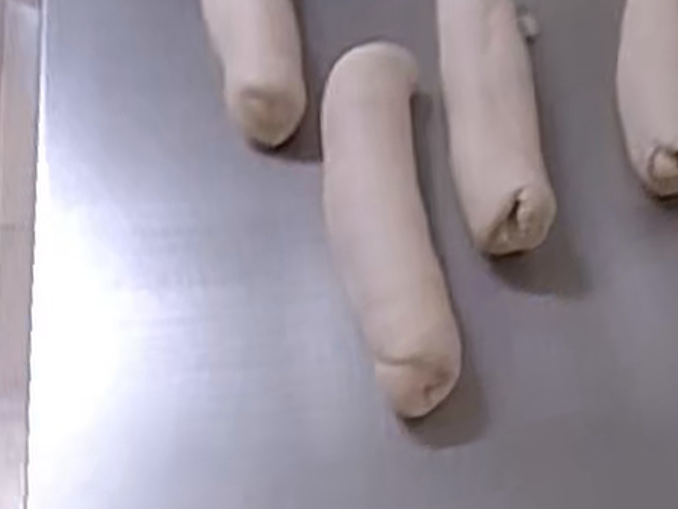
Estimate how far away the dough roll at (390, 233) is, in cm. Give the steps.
Opposite edges: (355, 47), (416, 422)
Actual size ≈ 19.5 cm
Size in pixels = √((416 - 355)² + (422 - 47)²) = 380 px
Focal length ≈ 1150 px
Distance from the camera = focal length · actual size / size in pixels = 1150 · 19.5 / 380 = 59.0 cm
